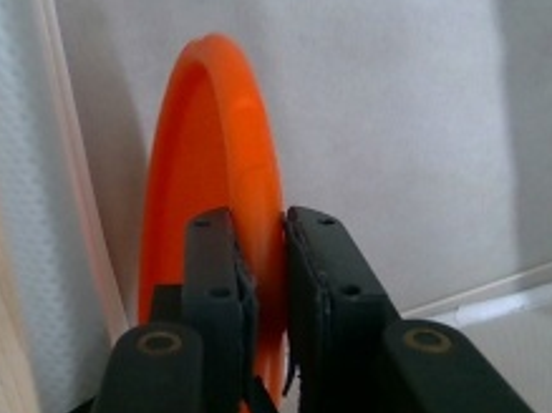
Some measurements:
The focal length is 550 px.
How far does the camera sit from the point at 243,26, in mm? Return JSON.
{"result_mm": 245}
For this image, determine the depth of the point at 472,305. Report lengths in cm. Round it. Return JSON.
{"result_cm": 31}
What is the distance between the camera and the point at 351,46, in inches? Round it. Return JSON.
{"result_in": 10}
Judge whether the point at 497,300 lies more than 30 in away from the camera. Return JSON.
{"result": false}
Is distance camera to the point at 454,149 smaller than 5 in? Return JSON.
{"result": false}
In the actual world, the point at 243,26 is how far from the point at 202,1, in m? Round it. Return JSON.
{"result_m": 0.02}
